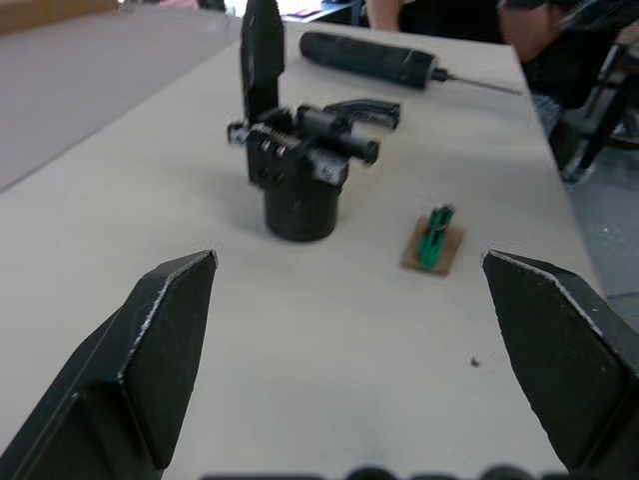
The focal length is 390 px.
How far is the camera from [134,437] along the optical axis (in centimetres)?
6.3

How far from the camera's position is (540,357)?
7.7 cm

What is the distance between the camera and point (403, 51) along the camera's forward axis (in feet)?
1.409

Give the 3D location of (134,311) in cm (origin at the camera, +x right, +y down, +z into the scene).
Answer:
(-3.2, 1.2, 6.7)

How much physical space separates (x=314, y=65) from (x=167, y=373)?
18.55 inches

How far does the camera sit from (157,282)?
0.073 metres

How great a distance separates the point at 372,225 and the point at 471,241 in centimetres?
6.4

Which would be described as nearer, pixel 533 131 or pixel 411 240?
pixel 411 240

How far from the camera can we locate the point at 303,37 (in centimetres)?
48.5

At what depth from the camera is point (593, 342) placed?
0.063m

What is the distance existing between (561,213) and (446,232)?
0.097m

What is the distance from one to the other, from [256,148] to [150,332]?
0.542 feet

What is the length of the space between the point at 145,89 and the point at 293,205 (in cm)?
26.5

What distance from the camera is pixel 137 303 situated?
68 mm

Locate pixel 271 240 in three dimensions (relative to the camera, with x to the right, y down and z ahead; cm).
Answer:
(-3.0, 0.1, 24.3)

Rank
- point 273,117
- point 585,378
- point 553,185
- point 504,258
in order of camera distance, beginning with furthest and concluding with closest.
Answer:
point 553,185 > point 273,117 > point 504,258 > point 585,378

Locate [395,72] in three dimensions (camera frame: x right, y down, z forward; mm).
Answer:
(84, -183, 432)

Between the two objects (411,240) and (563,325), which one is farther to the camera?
(411,240)

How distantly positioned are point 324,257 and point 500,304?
14.8cm

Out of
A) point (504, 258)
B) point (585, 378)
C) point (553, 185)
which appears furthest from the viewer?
point (553, 185)

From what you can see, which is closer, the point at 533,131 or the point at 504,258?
the point at 504,258

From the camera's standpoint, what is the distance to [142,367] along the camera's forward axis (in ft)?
0.202

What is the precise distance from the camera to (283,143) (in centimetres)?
20.6
